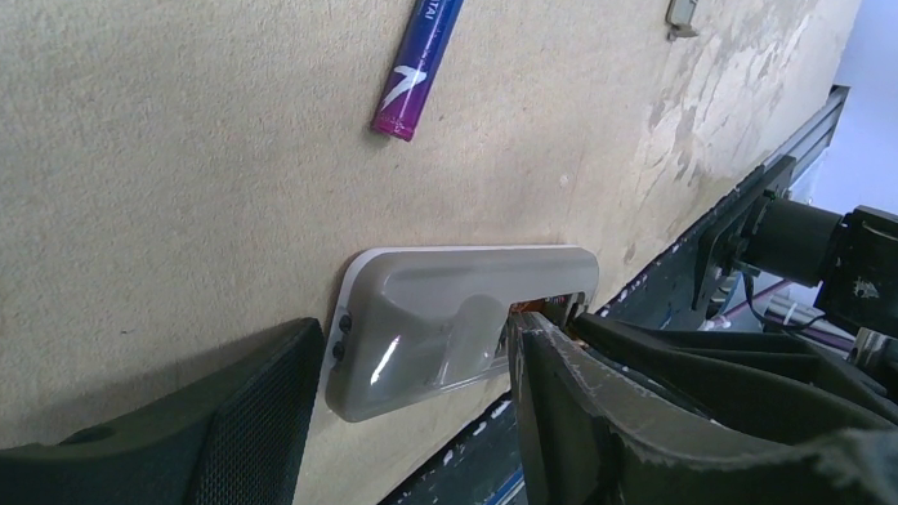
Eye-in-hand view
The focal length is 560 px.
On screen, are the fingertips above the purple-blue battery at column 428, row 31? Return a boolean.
false
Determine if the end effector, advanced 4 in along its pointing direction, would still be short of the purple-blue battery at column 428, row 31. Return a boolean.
false
